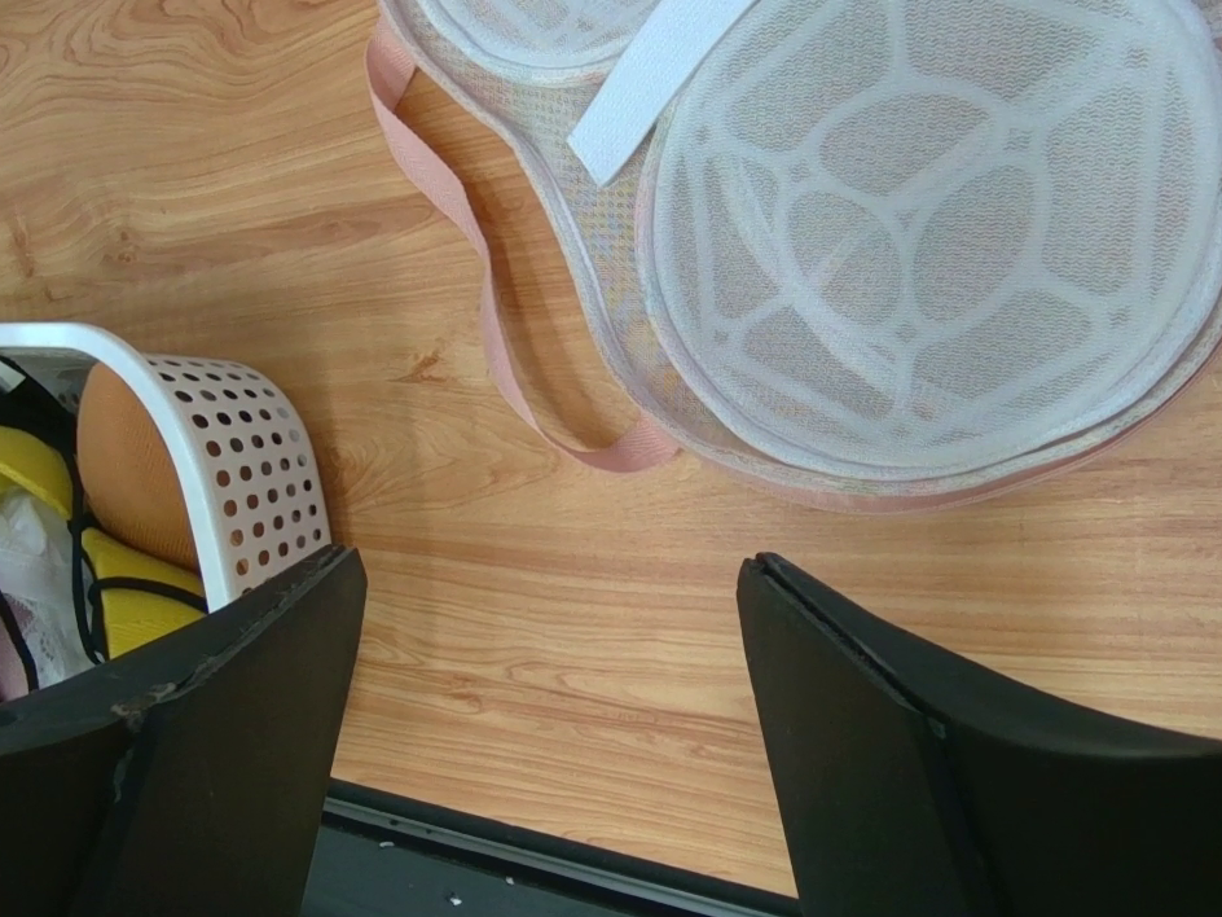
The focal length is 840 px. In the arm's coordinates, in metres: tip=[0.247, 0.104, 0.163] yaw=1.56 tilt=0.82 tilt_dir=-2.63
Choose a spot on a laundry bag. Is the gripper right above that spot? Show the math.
Laundry bag: pixel (937, 215)
Where the gripper would land: (747, 447)
Offset right in the picture ≈ 0.048 m
Offset up in the picture ≈ 0.068 m
Picture right, in the arm's axes = (cos(yaw), sin(yaw)) = (cos(1.56), sin(1.56)) = (0.011, 1.000)
Picture up, in the arm's axes = (-sin(yaw), cos(yaw)) = (-1.000, 0.011)
Move = offset right × picture right + offset up × picture up = 0.048 × (0.011, 1.000) + 0.068 × (-1.000, 0.011) = (-0.067, 0.049) m
New position = tip + move = (0.247, 0.104) + (-0.067, 0.049) = (0.180, 0.153) m
Length of the move = √((-0.067)² + 0.049²) = 0.083 m
Lined up (within 0.02 m)? 0.083 ≥ 0.02, so no
